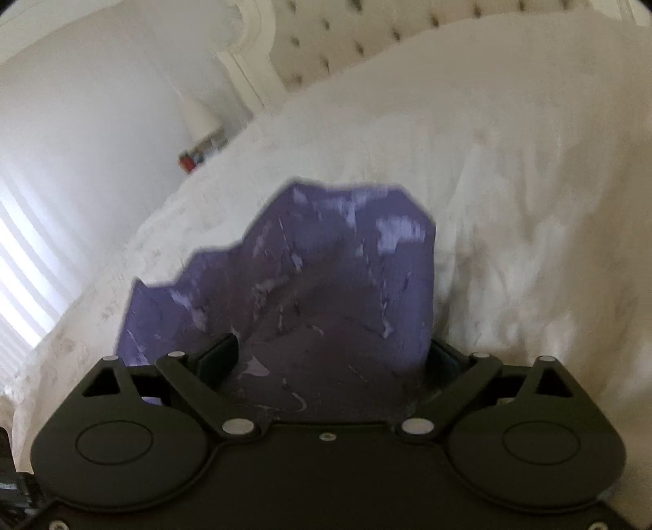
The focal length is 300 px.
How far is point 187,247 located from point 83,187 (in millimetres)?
1341

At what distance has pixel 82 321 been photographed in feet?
1.806

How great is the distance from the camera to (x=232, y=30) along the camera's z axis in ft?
3.476

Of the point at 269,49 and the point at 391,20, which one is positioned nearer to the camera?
the point at 391,20

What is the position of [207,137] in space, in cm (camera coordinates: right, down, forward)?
(-71.0, -79.1, 151.6)

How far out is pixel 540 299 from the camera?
0.346ft

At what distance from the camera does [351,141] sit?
1.522ft

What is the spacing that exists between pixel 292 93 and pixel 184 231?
3.100ft

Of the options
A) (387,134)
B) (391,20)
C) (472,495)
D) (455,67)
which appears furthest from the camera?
(391,20)

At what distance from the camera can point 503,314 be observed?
114 mm

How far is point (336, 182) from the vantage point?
0.374 meters

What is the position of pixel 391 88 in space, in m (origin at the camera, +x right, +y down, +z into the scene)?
(0.135, -0.418, 0.580)

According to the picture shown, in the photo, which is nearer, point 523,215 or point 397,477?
point 397,477

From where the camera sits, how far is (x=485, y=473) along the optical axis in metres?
0.041

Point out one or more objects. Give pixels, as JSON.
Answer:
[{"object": "white bedspread", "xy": [509, 184]}]

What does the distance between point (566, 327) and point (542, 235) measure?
60 millimetres

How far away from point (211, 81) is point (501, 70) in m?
1.568

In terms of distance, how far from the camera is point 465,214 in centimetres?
19.4
